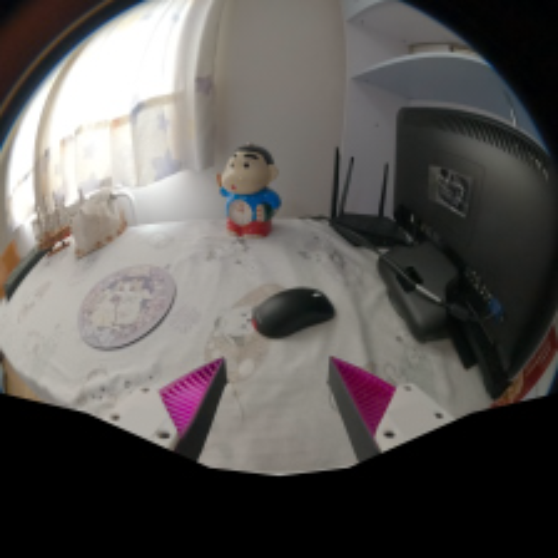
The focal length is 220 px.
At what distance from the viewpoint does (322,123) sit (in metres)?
0.632

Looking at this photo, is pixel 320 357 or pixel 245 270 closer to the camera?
pixel 320 357

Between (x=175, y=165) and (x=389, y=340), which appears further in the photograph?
(x=175, y=165)

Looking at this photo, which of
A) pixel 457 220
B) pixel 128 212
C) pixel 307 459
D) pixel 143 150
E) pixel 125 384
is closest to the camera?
pixel 307 459

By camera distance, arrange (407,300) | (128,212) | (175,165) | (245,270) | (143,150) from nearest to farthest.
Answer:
(407,300) → (245,270) → (143,150) → (175,165) → (128,212)

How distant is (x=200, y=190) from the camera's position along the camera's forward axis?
78.1 centimetres

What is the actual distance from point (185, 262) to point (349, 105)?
0.739 metres

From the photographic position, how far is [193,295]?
1.170 ft

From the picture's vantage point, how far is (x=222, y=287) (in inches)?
14.85

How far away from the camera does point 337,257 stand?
1.559 ft

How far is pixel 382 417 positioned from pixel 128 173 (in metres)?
0.925

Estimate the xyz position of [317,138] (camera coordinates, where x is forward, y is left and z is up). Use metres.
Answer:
(0.669, -0.140, 0.511)

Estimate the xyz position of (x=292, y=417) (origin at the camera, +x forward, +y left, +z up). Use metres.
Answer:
(0.208, -0.015, -0.156)

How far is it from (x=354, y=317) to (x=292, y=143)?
66.1cm

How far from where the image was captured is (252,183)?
43.2cm

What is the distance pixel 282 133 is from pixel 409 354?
0.773 m

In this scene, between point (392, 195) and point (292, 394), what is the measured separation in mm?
838

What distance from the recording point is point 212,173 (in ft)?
2.449

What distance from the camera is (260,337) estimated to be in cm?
29.9

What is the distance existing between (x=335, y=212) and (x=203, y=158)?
0.471 m

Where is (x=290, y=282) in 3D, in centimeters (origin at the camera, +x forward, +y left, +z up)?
(39.9, -2.0, -0.8)

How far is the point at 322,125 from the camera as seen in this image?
63.8 centimetres

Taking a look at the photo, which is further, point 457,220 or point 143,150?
point 143,150
